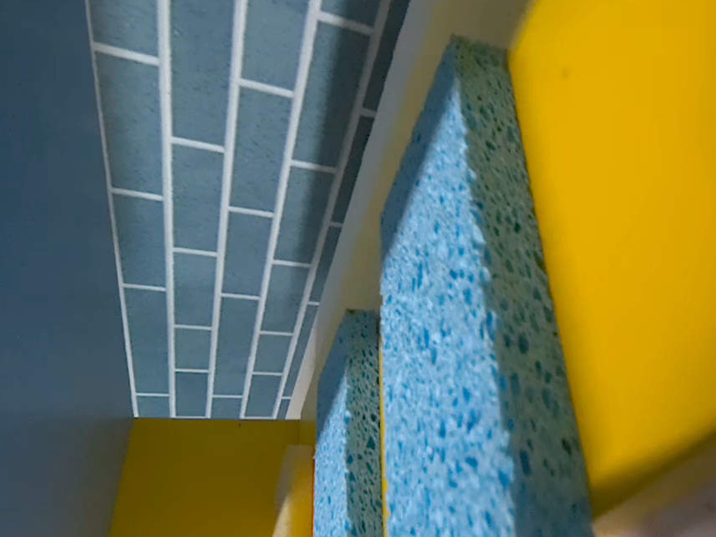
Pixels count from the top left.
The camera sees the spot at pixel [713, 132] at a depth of 73 mm.
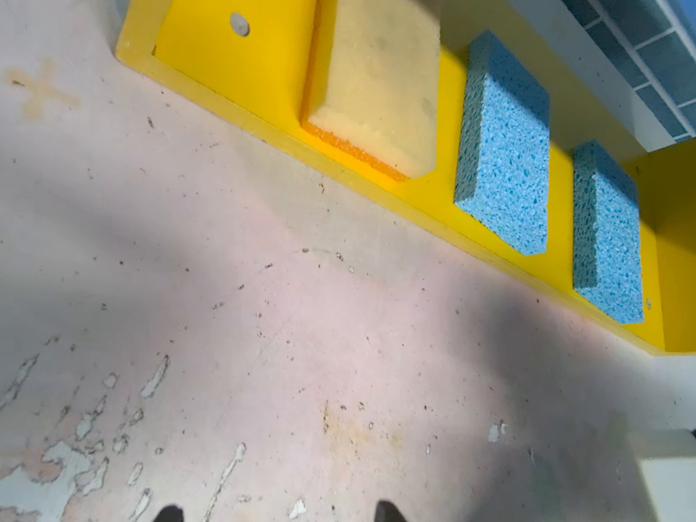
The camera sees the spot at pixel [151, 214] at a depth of 153 mm.
